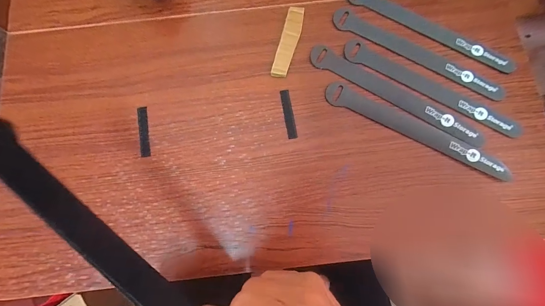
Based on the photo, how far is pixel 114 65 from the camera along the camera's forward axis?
0.29m

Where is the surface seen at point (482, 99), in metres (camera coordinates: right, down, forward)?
(0.223, -0.057, 0.274)

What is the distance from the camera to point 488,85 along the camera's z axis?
27.6 cm

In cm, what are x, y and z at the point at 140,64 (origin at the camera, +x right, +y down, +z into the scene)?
(-14.7, -9.9, 28.8)

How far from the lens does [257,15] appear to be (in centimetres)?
29.3

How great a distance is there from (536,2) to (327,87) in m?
0.90

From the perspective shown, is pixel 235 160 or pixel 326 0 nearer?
pixel 235 160

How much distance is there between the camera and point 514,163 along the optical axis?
0.864ft

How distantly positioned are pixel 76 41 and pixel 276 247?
317mm

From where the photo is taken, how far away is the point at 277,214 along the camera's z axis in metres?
0.26

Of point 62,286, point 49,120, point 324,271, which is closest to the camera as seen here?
point 62,286

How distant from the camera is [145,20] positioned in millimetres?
298

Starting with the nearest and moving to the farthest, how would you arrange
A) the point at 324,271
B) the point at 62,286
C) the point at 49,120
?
1. the point at 62,286
2. the point at 49,120
3. the point at 324,271

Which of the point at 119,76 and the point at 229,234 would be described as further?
the point at 119,76

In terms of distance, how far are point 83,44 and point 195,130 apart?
0.546 feet

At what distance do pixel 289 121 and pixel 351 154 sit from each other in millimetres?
73

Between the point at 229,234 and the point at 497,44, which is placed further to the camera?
the point at 497,44

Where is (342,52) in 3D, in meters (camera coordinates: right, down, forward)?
(0.078, -0.112, 0.287)

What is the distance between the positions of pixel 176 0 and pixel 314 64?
179 mm

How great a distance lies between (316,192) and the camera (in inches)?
10.18

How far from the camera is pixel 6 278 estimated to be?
24.8 cm

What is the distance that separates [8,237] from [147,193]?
133 millimetres

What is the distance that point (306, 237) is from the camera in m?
0.25
